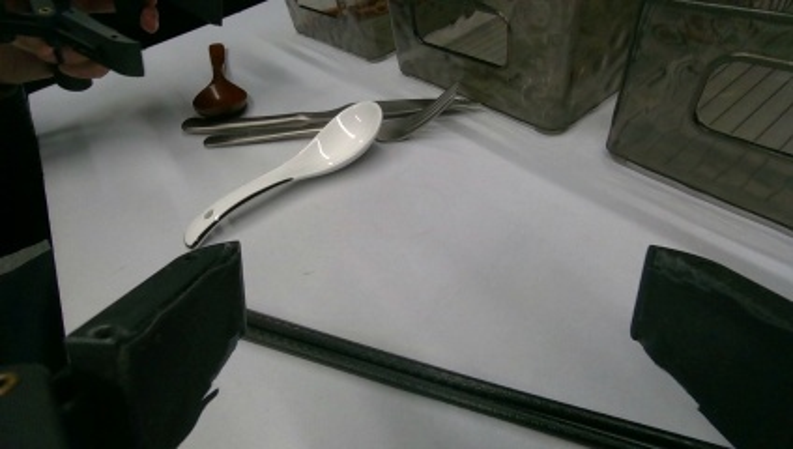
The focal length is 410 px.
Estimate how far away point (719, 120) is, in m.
0.20
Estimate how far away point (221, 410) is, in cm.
15.5
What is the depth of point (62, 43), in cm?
23.8
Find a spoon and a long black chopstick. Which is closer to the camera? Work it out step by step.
Spoon: at (343, 141), depth ≈ 24.2 cm
Long black chopstick: at (563, 420), depth ≈ 12.9 cm
Comparison: 12.9 < 24.2
Closer: long black chopstick
